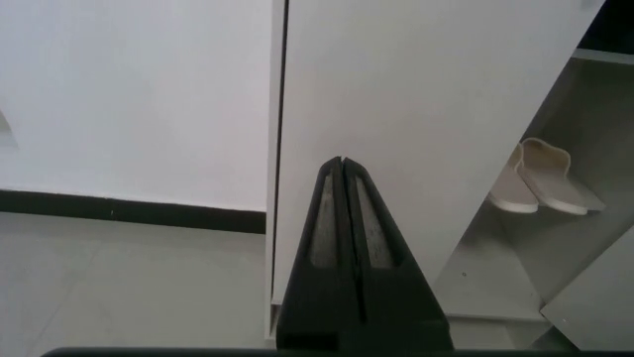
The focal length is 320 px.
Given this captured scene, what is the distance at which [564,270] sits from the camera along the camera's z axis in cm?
51.9

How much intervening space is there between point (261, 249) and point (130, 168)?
324 mm

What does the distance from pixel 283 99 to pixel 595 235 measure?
502 millimetres

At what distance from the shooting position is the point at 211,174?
67.3cm

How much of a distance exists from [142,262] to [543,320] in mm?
767

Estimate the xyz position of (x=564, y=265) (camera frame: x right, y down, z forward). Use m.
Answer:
(0.402, 0.135, 0.520)

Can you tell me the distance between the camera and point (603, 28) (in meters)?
0.302

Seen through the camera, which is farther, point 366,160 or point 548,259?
point 548,259

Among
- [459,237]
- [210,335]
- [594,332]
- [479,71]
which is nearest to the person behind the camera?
[479,71]

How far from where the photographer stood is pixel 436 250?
1.343ft

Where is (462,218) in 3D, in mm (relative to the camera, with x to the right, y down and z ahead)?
(169, 42, 374)

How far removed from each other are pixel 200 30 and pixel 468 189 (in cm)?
44.5

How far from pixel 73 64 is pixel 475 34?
60.5 centimetres

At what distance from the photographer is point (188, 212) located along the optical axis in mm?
732

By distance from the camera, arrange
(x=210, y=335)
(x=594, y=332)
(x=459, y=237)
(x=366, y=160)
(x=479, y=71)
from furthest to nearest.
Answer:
(x=210, y=335) → (x=594, y=332) → (x=459, y=237) → (x=366, y=160) → (x=479, y=71)

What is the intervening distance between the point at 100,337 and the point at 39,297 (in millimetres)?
161

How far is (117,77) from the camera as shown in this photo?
21.64 inches

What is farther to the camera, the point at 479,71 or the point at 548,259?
the point at 548,259

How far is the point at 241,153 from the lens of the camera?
64.0cm

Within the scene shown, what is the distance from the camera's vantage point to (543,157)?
0.498m

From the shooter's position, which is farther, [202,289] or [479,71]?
[202,289]

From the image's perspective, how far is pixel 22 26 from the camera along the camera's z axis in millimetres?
502

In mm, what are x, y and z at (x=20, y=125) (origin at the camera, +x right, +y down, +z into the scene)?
(-558, -106, 610)
